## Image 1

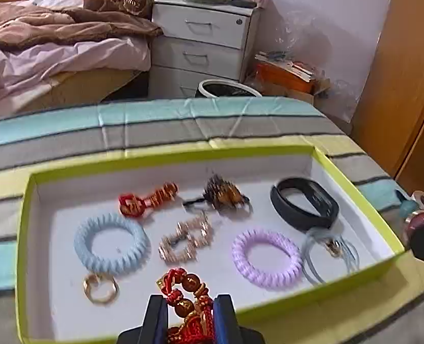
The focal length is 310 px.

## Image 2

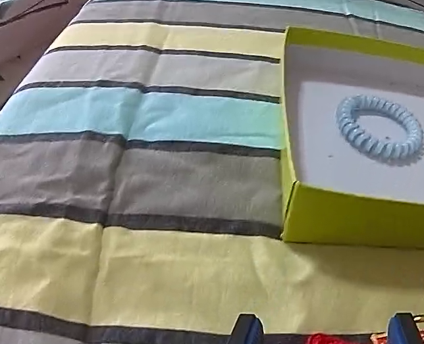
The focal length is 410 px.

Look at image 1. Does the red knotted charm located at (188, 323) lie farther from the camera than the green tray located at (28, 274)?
no
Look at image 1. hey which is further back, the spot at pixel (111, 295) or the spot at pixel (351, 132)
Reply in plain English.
The more distant is the spot at pixel (351, 132).
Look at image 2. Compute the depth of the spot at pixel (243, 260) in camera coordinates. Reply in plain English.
Depth: 16 centimetres.
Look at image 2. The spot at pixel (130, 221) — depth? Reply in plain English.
I'd estimate 18 centimetres.
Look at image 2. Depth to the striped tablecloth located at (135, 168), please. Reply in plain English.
The striped tablecloth located at (135, 168) sits about 20 centimetres away.
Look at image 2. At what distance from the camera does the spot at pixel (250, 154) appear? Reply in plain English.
It's 21 centimetres away.
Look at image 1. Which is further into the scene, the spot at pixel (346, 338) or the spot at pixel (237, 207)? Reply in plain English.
The spot at pixel (237, 207) is further.
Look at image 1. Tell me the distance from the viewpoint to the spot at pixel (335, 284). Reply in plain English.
Around 19 centimetres.
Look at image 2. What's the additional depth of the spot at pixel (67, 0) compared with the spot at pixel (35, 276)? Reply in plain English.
About 38 centimetres further away.
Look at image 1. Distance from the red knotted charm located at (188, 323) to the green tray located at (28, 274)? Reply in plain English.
Approximately 12 centimetres.
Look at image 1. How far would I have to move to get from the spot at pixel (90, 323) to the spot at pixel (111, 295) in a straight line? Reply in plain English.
It comes to 2 centimetres.
